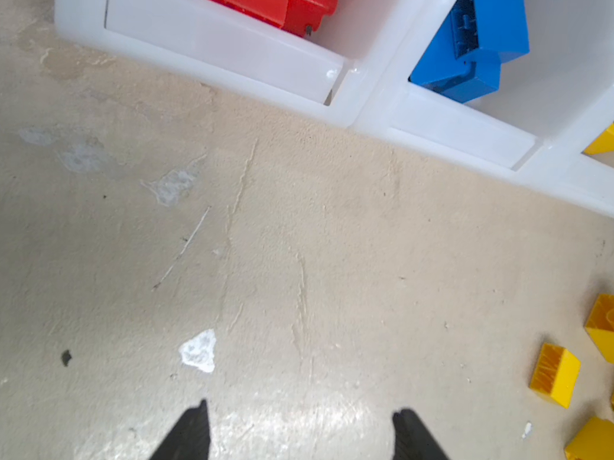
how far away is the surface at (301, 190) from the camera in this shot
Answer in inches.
8.0 in

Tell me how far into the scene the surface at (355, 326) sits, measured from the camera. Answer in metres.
0.217 m

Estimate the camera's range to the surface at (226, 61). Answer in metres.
0.151 m

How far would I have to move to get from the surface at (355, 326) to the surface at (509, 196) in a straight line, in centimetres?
14.2 cm

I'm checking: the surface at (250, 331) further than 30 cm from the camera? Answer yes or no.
no

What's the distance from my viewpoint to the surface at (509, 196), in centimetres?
27.1 cm

